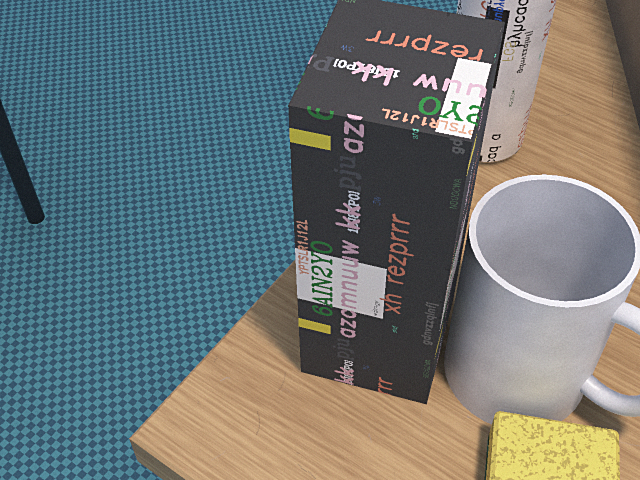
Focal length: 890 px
What depth does the camera see the spot at pixel (442, 456) at?
Options: 0.25 m | 0.76 m | 0.44 m | 1.31 m
0.44 m
Is the box located at (386, 187) nearer than 0.5 m to the camera or not?
Options: No | Yes
Yes
I need to know which of the spot at pixel (46, 453) and the spot at pixel (531, 287) is farther from the camera.
Options: the spot at pixel (531, 287) | the spot at pixel (46, 453)
the spot at pixel (46, 453)
Do you think the spot at pixel (176, 362) or the spot at pixel (340, 275) is closer to the camera?
Options: the spot at pixel (176, 362) | the spot at pixel (340, 275)
the spot at pixel (340, 275)
I want to know how far the box located at (386, 187) is from the spot at pixel (46, 453).
Options: 1.00 m | 0.58 m
1.00 m
Please tell me the depth of the spot at pixel (4, 341) as seen from the camera.
Options: 0.70 m | 1.32 m | 0.37 m | 0.20 m
1.32 m
How far apart, point to point, are the spot at pixel (176, 362) and the spot at pixel (531, 287)?
Options: 0.90 m | 0.50 m | 0.28 m
0.90 m
Distance from camera to the spot at pixel (549, 1): does it exceed 0.2 m?
Options: Yes | No
Yes
